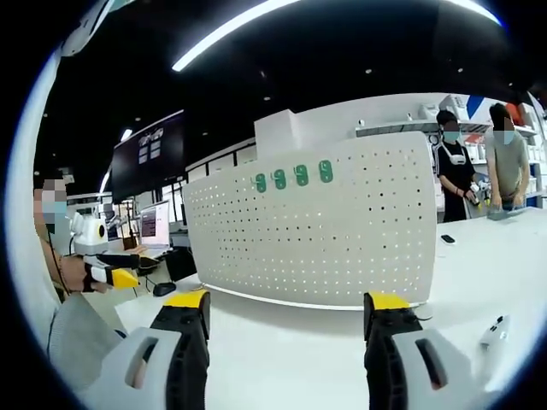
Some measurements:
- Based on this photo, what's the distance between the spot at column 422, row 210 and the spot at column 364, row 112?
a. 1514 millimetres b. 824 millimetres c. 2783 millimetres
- c.
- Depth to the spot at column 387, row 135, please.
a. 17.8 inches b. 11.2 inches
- b.
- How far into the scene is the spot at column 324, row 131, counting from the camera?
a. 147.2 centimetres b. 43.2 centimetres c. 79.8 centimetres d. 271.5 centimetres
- d.
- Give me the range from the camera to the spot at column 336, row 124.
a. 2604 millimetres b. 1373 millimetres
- a.
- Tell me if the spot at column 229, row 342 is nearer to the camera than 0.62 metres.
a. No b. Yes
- b.
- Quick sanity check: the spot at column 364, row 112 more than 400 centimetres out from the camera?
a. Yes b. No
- b.
